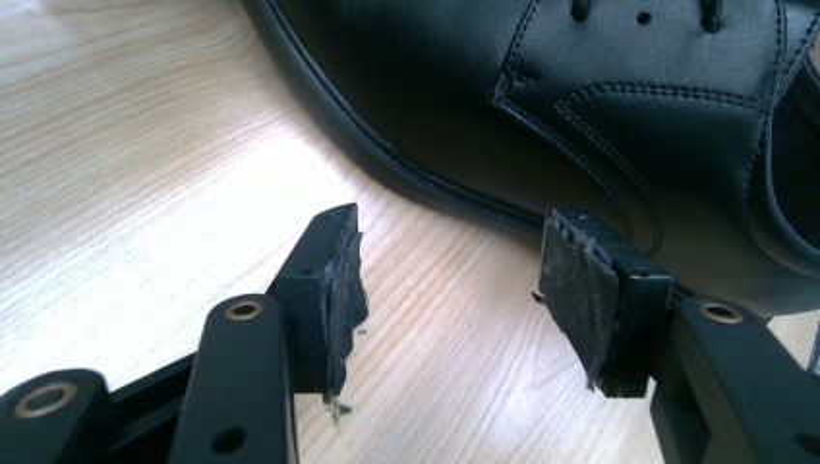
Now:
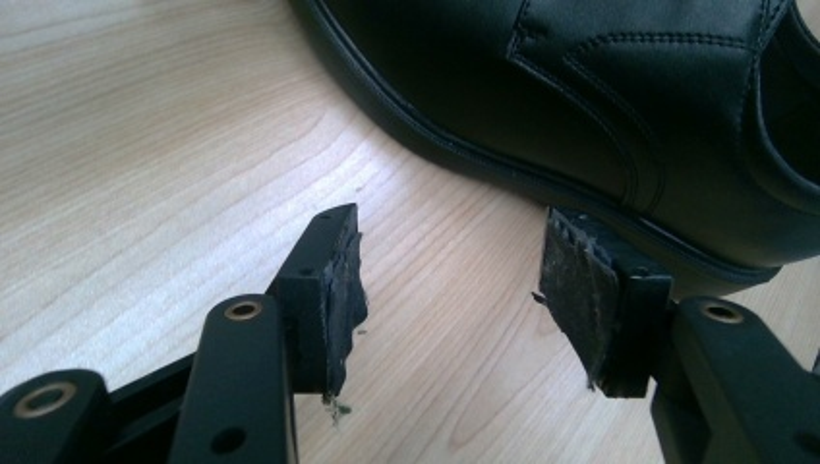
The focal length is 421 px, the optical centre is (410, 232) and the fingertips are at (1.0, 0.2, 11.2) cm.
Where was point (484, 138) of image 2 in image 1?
[471, 180]
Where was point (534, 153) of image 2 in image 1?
[524, 199]
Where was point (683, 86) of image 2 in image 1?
[687, 144]
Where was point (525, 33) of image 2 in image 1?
[513, 76]
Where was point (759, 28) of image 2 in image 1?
[771, 86]
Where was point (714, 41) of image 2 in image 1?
[722, 98]
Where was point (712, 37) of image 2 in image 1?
[720, 94]
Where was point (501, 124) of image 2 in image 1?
[489, 169]
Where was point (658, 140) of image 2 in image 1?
[658, 197]
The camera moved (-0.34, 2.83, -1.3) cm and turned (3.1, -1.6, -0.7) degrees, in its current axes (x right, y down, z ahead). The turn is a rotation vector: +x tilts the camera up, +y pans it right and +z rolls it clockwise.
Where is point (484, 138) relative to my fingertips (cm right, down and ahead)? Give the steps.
In image 1: (471, 180)
Lens distortion: small
With the camera's turn undone = (471, 180) rotated by (-3.1, 1.6, 0.7) degrees = (483, 204)
Disparity in y = 204 - 138 = 66 px
Pixels from centre = 204 - 232 = -28 px
Depth = (focal length * move down - pixels from centre * move ahead) / disparity = (421 * 2.83 - (-28) * (-1.3)) / 66 = (1191.43 - 36.4) / 66 = 1155.03 / 66 = 17.5 cm
Right of the camera = (x - centre x) * depth / focal length = (484 - 410) * 17.5 / 421 = 3.1 cm
Down from the camera = (y - centre y) * depth / focal length = (138 - 232) * 17.5 / 421 = -3.9 cm
From the fingertips = (right, down, depth) - fingertips = (3.1, -3.9, 17.5) - (1.0, 0.2, 11.2) = (2.1, -4.1, 6.3) cm
Would closing now pinch that exact spot? no
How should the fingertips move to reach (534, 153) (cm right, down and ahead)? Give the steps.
In image 1: (524, 199)
Lens distortion: small
With the camera's turn undone = (524, 199) rotated by (-3.1, 1.6, 0.7) degrees = (537, 223)
Disparity in y = 223 - 153 = 70 px
Pixels from centre = 223 - 232 = -9 px
Depth = (focal length * move down - pixels from centre * move ahead) / disparity = (421 * 2.83 - (-9) * (-1.3)) / 70 = (1191.43 - 11.7) / 70 = 1179.73 / 70 = 16.9 cm
Right of the camera = (x - centre x) * depth / focal length = (534 - 410) * 16.9 / 421 = 5.0 cm
Down from the camera = (y - centre y) * depth / focal length = (153 - 232) * 16.9 / 421 = -3.2 cm
From the fingertips = (right, down, depth) - fingertips = (5.0, -3.2, 16.9) - (1.0, 0.2, 11.2) = (4.0, -3.4, 5.7) cm
Would closing now pinch that exact spot? no
